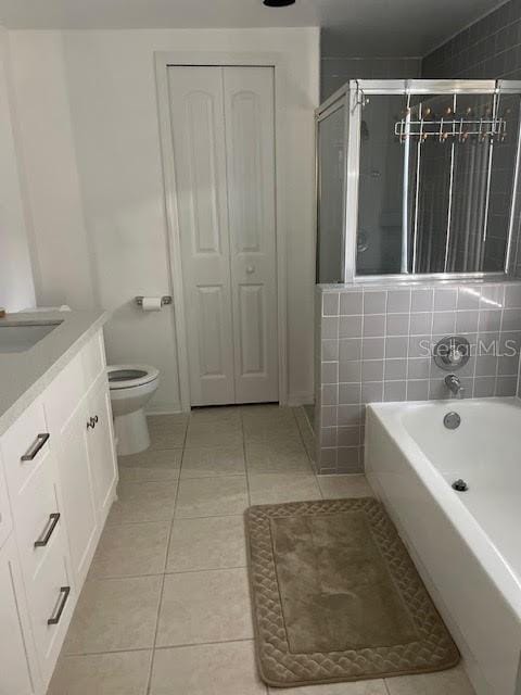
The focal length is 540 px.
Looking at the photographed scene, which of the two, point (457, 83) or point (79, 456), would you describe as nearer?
point (79, 456)

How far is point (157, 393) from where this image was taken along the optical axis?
3457mm

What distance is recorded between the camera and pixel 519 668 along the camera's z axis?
1.26m

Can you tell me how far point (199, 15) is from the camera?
8.82ft

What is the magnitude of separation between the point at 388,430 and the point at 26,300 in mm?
2045

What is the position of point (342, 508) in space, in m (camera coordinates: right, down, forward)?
(0.36, 0.71, 2.36)

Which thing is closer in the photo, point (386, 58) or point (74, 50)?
point (74, 50)

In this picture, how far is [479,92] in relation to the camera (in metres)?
2.36

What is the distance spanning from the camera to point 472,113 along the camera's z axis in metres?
2.42

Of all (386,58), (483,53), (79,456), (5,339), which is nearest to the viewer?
(79,456)

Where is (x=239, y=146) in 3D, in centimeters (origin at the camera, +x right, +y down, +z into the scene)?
(-12, -116, 309)

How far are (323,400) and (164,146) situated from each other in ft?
5.55

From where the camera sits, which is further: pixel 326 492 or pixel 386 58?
pixel 386 58

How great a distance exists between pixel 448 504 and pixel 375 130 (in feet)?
5.29

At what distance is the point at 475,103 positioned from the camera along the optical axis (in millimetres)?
2389

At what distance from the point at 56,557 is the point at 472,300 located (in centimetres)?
196

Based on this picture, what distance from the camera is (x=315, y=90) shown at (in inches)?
119

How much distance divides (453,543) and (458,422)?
0.95m

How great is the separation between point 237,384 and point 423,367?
136 centimetres

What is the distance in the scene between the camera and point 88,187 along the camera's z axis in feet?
10.1

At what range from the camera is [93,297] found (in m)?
3.23

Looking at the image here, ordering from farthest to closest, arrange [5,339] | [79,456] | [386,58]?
[386,58] > [5,339] > [79,456]

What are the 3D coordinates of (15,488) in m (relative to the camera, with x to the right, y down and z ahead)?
(-0.60, 0.35, 1.32)
